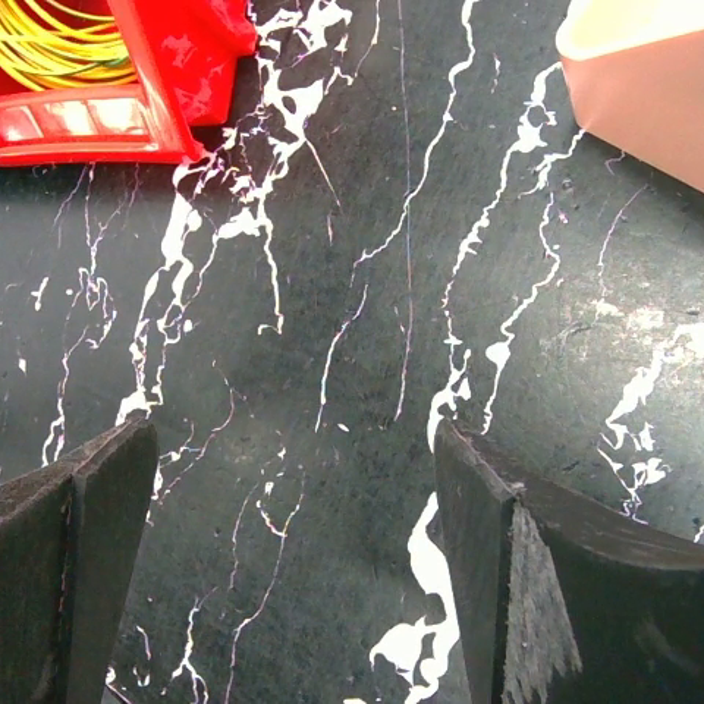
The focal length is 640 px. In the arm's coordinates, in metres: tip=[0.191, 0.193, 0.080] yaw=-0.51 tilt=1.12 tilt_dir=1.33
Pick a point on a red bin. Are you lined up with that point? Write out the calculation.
Red bin: at (96, 123)
Where the gripper would land if it went straight down: (397, 443)
Gap right in the picture ≈ -0.100 m
Gap up in the picture ≈ 0.120 m
Picture right, in the arm's axes = (cos(yaw), sin(yaw)) = (cos(-0.51), sin(-0.51)) = (0.873, -0.488)
Picture up, in the arm's axes = (-sin(yaw), cos(yaw)) = (0.488, 0.873)
Move = gap right * picture right + gap up * picture up = -0.100 * (0.873, -0.488) + 0.120 * (0.488, 0.873) = (-0.029, 0.154) m
New position = tip + move = (0.191, 0.193) + (-0.029, 0.154) = (0.162, 0.347) m
Length of the move = sqrt((-0.029)^2 + 0.154^2) = 0.157 m
Lined up (within 0.02 m)? 0.157 >= 0.02, so no
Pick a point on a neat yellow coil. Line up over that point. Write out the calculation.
Neat yellow coil: at (52, 55)
Where the gripper would land if it went straight down: (397, 443)
Gap right in the picture ≈ -0.122 m
Gap up in the picture ≈ 0.153 m
Picture right, in the arm's axes = (cos(yaw), sin(yaw)) = (cos(-0.51), sin(-0.51)) = (0.873, -0.488)
Picture up, in the arm's axes = (-sin(yaw), cos(yaw)) = (0.488, 0.873)
Move = gap right * picture right + gap up * picture up = -0.122 * (0.873, -0.488) + 0.153 * (0.488, 0.873) = (-0.032, 0.193) m
New position = tip + move = (0.191, 0.193) + (-0.032, 0.193) = (0.159, 0.386) m
Length of the move = sqrt((-0.032)^2 + 0.193^2) = 0.196 m
Lined up already (within 0.02 m)? 0.196 >= 0.02, so no
